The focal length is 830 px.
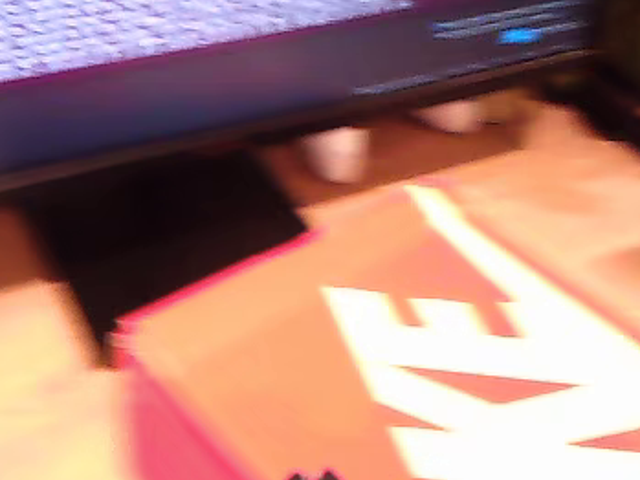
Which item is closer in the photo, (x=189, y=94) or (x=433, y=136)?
(x=189, y=94)

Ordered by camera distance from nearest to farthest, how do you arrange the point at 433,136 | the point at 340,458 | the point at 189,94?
the point at 340,458, the point at 189,94, the point at 433,136

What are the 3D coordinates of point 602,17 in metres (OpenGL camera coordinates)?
(0.183, 0.144, -0.567)

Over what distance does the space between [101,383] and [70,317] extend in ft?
0.19

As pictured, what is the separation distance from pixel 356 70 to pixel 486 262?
14.0 cm

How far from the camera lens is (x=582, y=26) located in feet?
1.85

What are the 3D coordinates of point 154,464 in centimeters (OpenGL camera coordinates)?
(-8.2, -11.1, -40.0)

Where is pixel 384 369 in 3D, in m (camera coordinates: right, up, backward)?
(0.029, -0.058, -0.369)

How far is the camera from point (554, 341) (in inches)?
15.72

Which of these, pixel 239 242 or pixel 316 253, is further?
pixel 239 242

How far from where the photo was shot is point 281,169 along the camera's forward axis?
26.01 inches

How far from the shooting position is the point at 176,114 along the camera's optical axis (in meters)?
0.45

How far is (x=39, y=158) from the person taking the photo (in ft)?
1.41

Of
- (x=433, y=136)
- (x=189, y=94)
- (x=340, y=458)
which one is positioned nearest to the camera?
(x=340, y=458)

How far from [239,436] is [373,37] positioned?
0.26m

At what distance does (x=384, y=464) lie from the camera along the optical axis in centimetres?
33.0

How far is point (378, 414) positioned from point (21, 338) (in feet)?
0.85

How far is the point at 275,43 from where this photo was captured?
0.46 m

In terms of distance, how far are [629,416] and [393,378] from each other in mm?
106

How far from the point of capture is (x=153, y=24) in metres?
0.42

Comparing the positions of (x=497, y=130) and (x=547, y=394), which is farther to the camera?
(x=497, y=130)

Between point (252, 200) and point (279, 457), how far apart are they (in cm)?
31.9

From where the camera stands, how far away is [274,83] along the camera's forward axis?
0.47 metres
